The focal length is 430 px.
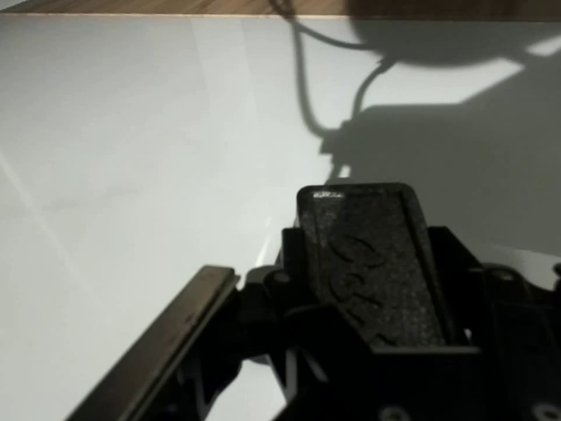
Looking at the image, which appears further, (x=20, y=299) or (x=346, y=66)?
(x=346, y=66)

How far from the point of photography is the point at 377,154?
31.6 cm

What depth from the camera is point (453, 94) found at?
1.114 feet

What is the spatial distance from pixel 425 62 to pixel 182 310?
0.34 metres

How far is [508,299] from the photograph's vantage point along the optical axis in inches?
4.29

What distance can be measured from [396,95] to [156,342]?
0.31 m

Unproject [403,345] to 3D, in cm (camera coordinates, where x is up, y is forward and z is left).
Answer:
(-4.1, 12.9, -3.7)

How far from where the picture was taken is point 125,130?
0.41 m

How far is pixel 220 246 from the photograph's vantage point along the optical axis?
290 millimetres

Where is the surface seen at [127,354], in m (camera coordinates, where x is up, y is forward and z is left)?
(-0.030, 0.092, 0.032)

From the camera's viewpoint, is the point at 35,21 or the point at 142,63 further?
the point at 35,21

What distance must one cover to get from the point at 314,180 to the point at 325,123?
0.06 meters

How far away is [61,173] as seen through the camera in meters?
0.39

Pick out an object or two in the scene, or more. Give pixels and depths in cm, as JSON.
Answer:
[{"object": "dark block", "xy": [367, 231], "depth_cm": 15.4}]

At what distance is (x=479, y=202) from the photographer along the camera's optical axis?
0.27 metres

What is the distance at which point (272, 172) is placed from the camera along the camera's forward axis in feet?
1.07

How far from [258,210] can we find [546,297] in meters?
0.21

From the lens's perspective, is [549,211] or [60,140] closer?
[549,211]
